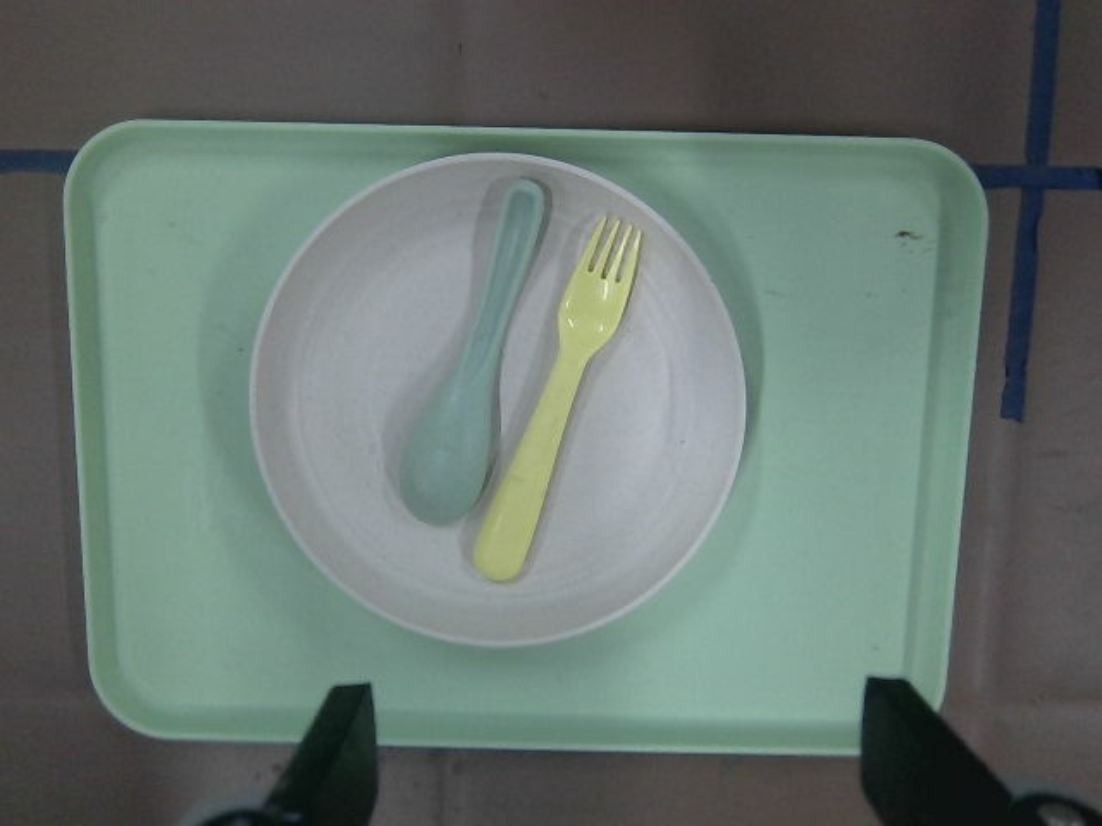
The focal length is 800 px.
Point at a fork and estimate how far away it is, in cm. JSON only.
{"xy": [594, 300], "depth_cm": 33.1}
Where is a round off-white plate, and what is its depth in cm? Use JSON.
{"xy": [372, 305], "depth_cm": 33.5}
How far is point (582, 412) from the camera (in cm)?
34.3
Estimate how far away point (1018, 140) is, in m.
0.33
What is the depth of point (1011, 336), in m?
0.34
